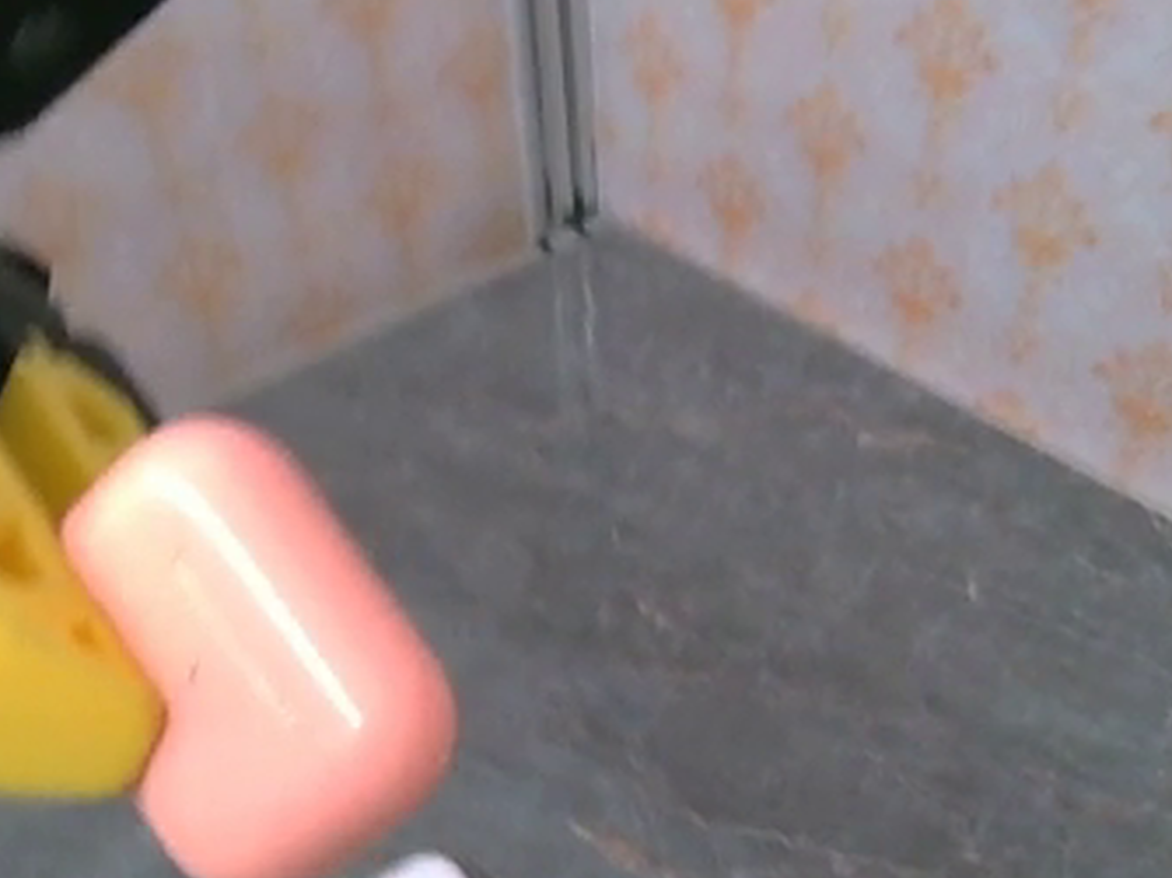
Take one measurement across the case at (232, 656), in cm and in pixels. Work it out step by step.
Actual span ≈ 5.7 cm
Edges: (104, 475), (362, 840)
Span in pixels = √((362 − 104)² + (840 − 475)²) = 447 px
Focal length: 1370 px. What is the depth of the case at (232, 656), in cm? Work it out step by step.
Distance from the camera = focal length × actual span / span in pixels = 1370 × 5.7 / 447 = 17.5 cm
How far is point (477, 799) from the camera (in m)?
0.539
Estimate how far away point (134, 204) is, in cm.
76.4
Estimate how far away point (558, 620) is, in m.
0.610
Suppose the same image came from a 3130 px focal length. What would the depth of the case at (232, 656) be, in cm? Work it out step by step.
Distance from the camera = focal length × actual span / span in pixels = 3130 × 5.7 / 447 = 39.9 cm
